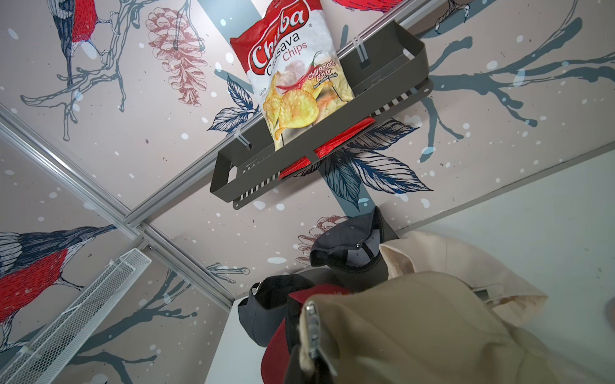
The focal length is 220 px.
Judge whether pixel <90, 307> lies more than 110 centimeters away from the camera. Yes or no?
No.
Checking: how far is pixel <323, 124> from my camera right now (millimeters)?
Roughly 320 millimeters.
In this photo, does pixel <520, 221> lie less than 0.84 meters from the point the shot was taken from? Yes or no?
Yes.
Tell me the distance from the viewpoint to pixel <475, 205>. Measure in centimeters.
Roughly 50.5 centimeters.
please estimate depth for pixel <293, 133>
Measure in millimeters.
Roughly 347 millimeters.
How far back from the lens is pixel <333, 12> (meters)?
Roughly 0.398 meters.
